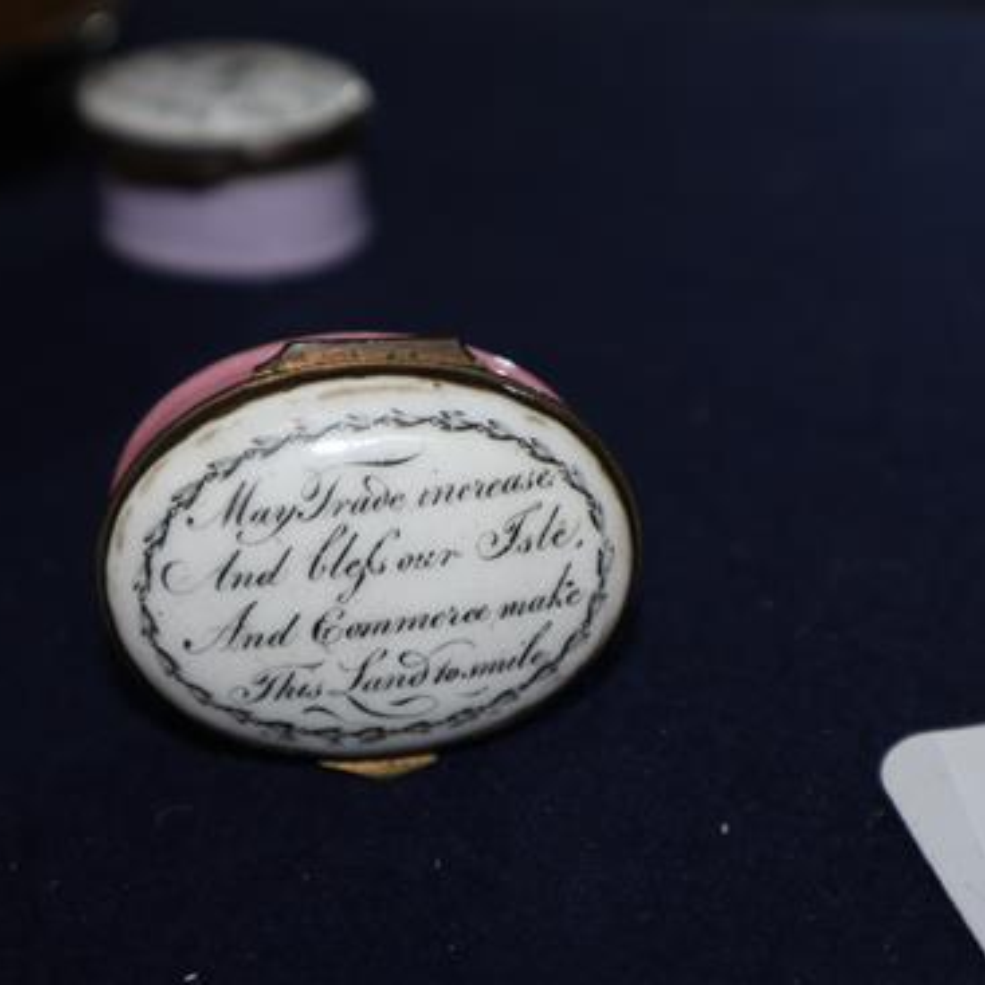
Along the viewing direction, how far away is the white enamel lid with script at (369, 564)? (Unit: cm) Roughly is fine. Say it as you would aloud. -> twenty-three centimetres
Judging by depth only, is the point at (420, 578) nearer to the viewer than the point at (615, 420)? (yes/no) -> yes
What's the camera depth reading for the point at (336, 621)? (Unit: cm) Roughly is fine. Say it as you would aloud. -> twenty-four centimetres
